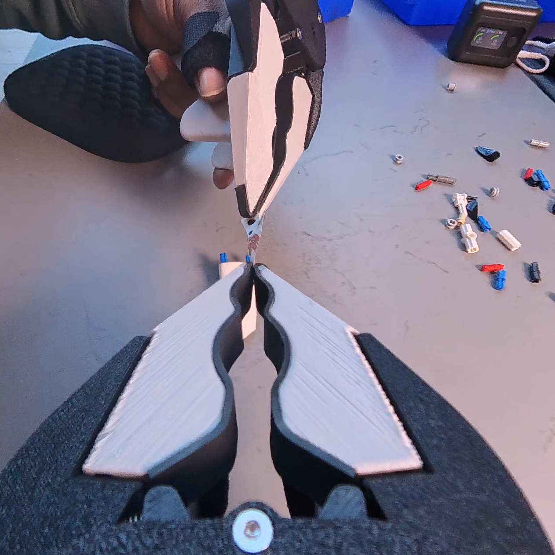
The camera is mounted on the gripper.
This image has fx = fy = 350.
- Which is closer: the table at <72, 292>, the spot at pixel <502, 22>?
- the table at <72, 292>
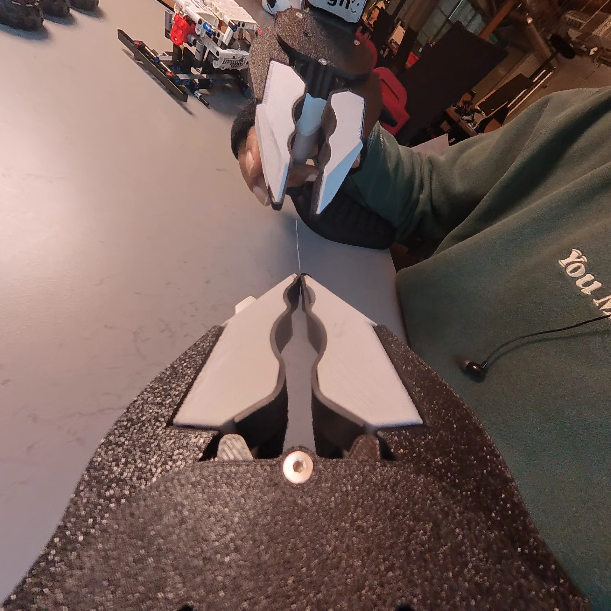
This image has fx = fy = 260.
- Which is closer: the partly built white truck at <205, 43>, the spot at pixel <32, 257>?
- the spot at pixel <32, 257>
